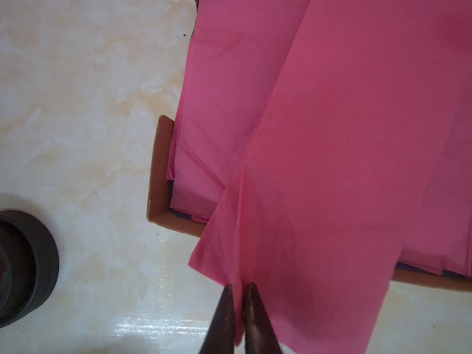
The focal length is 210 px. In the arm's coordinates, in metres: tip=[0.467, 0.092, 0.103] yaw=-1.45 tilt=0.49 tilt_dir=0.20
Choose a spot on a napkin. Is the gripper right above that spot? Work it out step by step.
Napkin: at (340, 161)
Spot straight below the gripper: (236, 294)
Offset right in the picture ≈ 0.060 m
Offset up in the picture ≈ 0.059 m
Picture right, in the arm's axes = (cos(yaw), sin(yaw)) = (cos(-1.45), sin(-1.45)) = (0.121, -0.993)
Picture up, in the arm's axes = (-sin(yaw), cos(yaw)) = (0.993, 0.121)
Move = offset right × picture right + offset up × picture up = 0.060 × (0.121, -0.993) + 0.059 × (0.993, 0.121) = (0.066, -0.052) m
New position = tip + move = (0.467, 0.092) + (0.066, -0.052) = (0.533, 0.040) m
Length of the move = √(0.066² + (-0.052)²) = 0.084 m
Lined up (within 0.02 m)? 0.084 ≥ 0.02, so no
